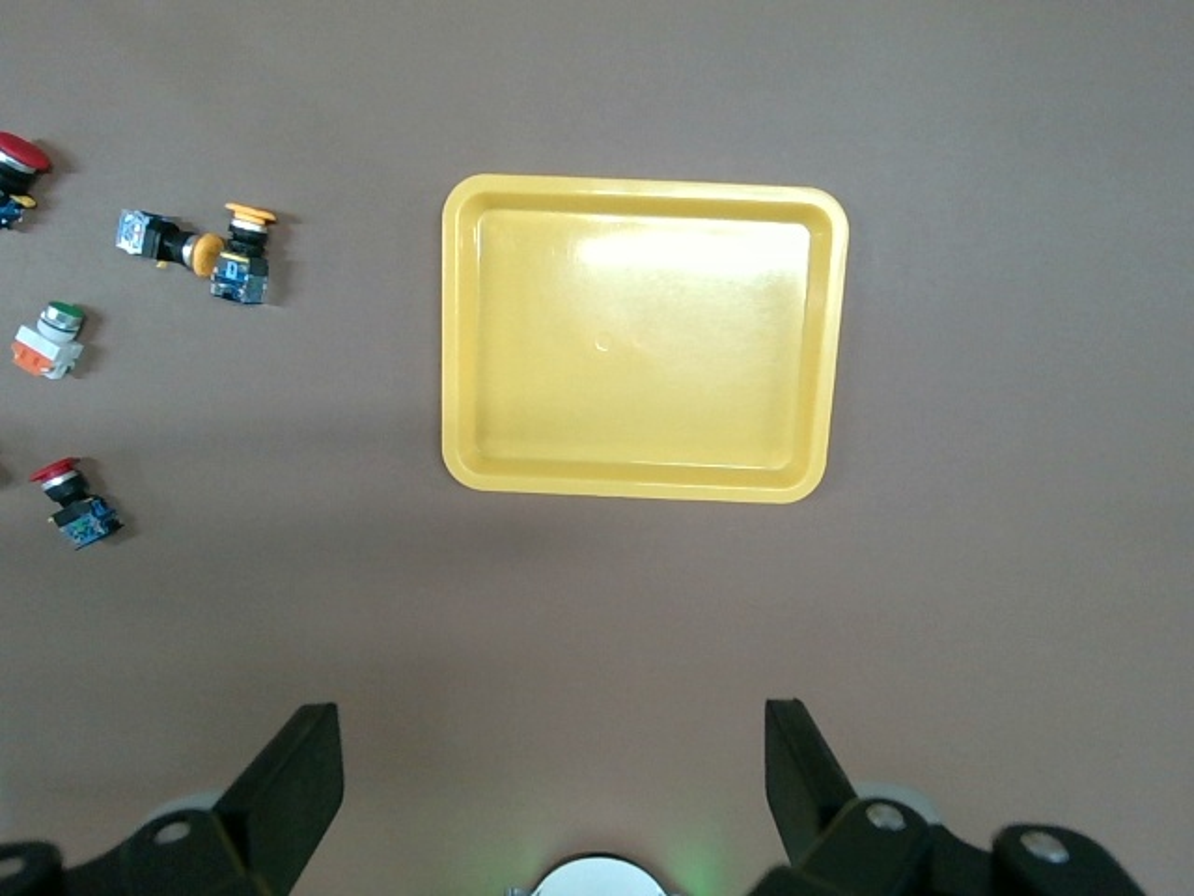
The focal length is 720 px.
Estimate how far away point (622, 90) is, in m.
0.60
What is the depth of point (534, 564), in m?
0.67
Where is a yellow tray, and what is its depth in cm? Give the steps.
Pixel: (640, 327)
Endpoints: (444, 330), (837, 347)
Span in the image = sqrt((837 - 444)^2 + (347 - 330)^2) = 393 px
Real span: about 33.4 cm
Depth = focal length * real span / span in the image = 720 * 33.4 / 393 = 61.2 cm
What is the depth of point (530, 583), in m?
0.68
